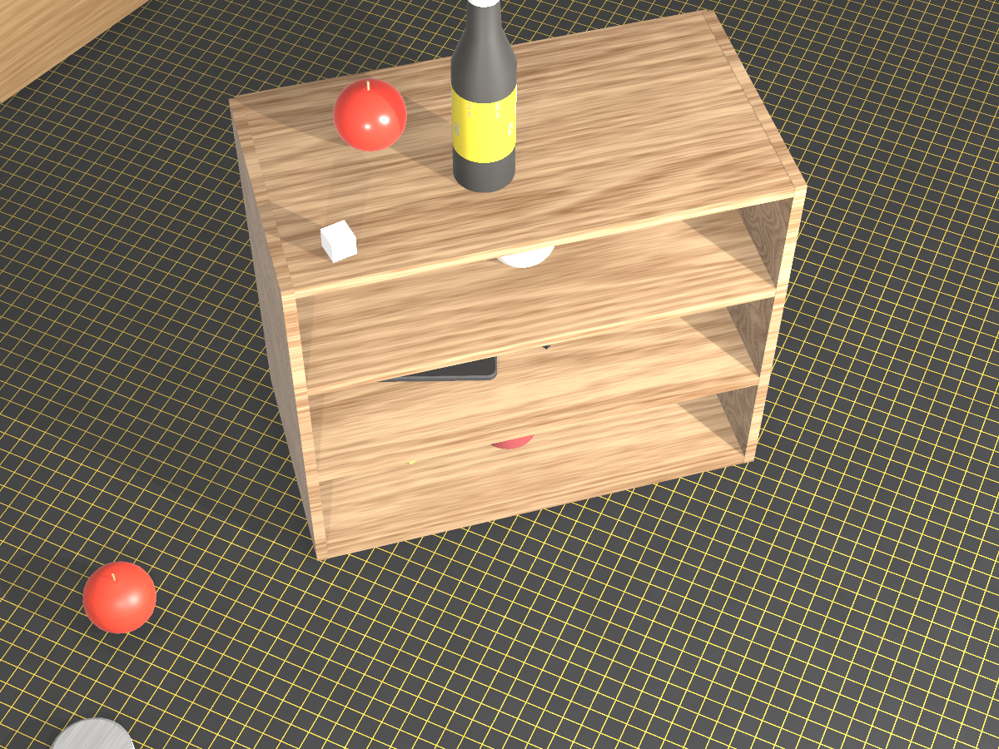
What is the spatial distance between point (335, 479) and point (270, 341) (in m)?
0.178

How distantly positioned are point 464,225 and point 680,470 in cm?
50.0

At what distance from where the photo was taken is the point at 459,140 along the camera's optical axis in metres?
1.688

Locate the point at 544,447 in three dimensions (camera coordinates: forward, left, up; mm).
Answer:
(2084, -51, -84)

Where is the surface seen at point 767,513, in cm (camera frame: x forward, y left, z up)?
(204.3, -30.2, -15.7)

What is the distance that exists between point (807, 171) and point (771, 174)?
0.655m

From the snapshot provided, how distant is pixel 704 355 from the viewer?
1.982 metres

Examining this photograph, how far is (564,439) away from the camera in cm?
209.1

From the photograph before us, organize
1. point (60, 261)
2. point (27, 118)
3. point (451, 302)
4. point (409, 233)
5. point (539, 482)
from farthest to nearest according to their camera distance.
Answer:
point (27, 118), point (60, 261), point (539, 482), point (451, 302), point (409, 233)

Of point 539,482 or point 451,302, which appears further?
point 539,482

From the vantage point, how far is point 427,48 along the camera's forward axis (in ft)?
8.290

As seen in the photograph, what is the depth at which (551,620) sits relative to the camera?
6.415ft

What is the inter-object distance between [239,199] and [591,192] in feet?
2.454

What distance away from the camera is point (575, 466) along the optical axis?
206.7 centimetres

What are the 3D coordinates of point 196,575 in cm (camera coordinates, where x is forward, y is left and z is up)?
(198.9, 33.1, -22.0)

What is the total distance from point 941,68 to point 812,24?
0.632 feet

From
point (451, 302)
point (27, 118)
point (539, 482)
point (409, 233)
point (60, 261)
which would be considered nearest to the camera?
point (409, 233)

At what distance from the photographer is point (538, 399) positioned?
194.3 cm

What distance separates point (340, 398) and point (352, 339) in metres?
0.153

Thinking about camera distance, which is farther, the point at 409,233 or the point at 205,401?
the point at 205,401

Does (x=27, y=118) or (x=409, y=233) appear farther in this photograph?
(x=27, y=118)

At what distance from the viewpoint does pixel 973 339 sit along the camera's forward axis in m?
2.204

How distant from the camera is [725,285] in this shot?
1852 millimetres
